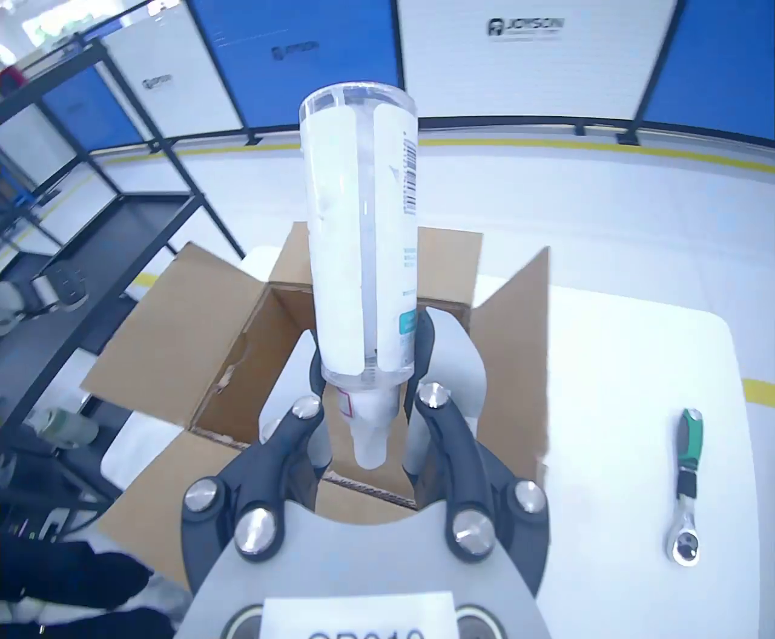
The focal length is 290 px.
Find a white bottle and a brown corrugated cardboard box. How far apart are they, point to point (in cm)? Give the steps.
White bottle: at (359, 129), depth ≈ 7.9 cm
Brown corrugated cardboard box: at (203, 349), depth ≈ 37.1 cm
Gap across the image ≈ 23.6 cm
Depth gap = 37.1 - 7.9 = 29.2 cm
Total distance = √(gap across the image² + depth gap²) = √(23.6² + 29.2²) = 37.5 cm
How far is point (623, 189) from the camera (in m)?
1.56
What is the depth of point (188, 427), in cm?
33.7
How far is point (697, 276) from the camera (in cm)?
119.9
